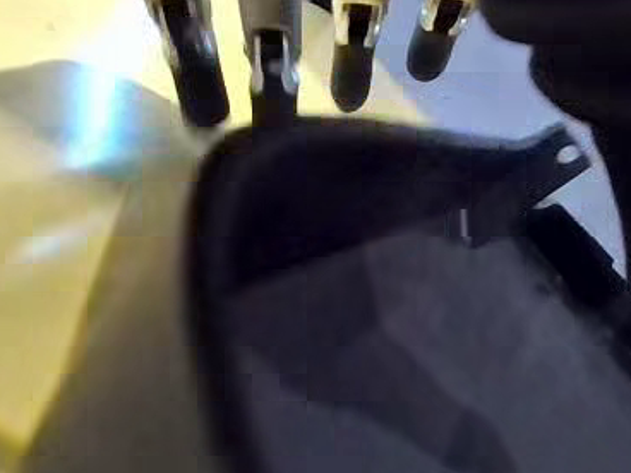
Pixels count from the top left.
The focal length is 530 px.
[request] please estimate depth for the spot at pixel (520, 194)
Give it in mm. No need to be exact.
[reply] It's 174 millimetres away.
[request] Tell me the distance between the spot at pixel (321, 172) and the spot at pixel (451, 256). Give it in mm. No need to be exact.
[reply] The distance is about 63 millimetres.
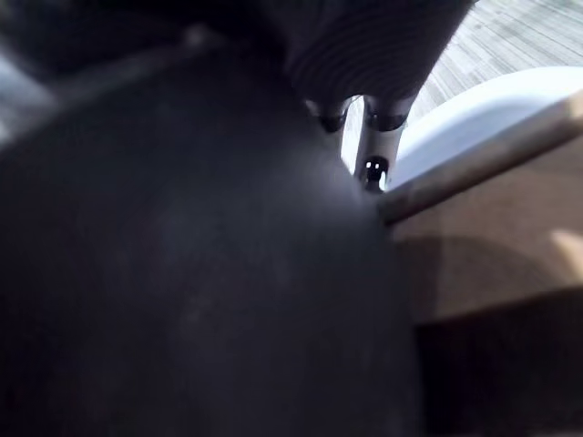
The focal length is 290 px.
[request] please estimate depth for the spot at pixel (456, 262)
Give it in mm. No need to be exact.
[reply] It's 60 millimetres away.
[request] Tell me the distance between the spot at pixel (559, 254) and the spot at pixel (373, 132). Give it in mm. No need to be exact.
[reply] The distance is about 67 millimetres.
